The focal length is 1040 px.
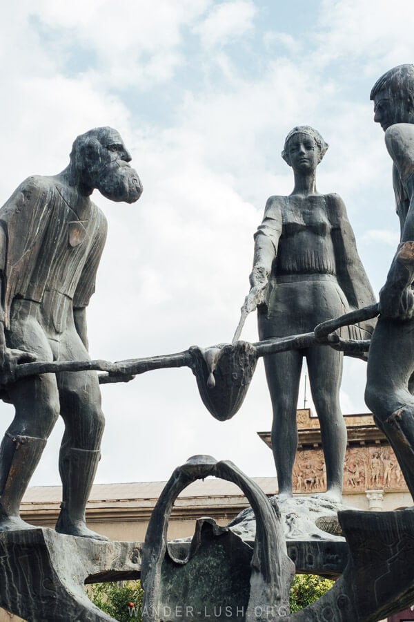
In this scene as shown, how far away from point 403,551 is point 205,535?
4.12ft

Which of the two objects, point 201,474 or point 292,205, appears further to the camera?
point 292,205

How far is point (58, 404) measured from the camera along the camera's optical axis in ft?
22.0

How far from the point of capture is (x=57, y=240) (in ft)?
23.0

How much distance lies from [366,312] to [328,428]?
195cm

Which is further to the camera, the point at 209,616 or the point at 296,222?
the point at 296,222

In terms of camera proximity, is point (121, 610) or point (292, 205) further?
point (121, 610)

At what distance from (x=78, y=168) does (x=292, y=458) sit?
2711 millimetres

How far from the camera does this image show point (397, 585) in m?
5.73

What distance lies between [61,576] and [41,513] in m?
20.6

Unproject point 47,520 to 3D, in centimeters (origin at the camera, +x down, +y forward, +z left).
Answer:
(532, 2636, 407)

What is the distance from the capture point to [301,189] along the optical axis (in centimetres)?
855

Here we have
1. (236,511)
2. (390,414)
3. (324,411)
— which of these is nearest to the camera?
(390,414)

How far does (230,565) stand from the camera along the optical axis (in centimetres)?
622

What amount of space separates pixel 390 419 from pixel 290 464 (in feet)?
6.89

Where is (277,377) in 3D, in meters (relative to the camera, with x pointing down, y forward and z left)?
(0.51, 8.01, -0.55)

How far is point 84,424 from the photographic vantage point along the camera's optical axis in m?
6.96

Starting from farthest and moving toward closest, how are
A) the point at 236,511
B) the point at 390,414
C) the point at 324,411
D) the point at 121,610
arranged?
the point at 236,511 > the point at 121,610 > the point at 324,411 > the point at 390,414

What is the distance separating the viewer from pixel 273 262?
27.3 ft

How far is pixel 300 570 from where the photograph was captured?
267 inches

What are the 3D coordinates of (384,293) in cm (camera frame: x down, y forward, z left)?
(-10, 593, -102)

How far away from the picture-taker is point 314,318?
8047mm

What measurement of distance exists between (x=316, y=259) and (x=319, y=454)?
1861cm
